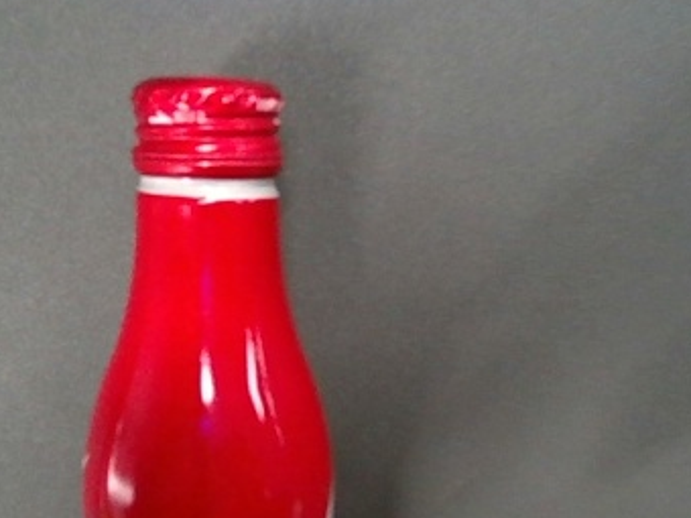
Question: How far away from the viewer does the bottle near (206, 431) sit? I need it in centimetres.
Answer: Around 13 centimetres

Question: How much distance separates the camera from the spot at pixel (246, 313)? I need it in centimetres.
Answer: Around 13 centimetres

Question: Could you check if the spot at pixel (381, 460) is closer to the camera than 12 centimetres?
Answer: No

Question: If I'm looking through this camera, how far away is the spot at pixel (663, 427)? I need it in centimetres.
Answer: Around 19 centimetres

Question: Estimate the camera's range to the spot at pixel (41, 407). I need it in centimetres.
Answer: Around 18 centimetres

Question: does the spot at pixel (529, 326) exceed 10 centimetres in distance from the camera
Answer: Yes

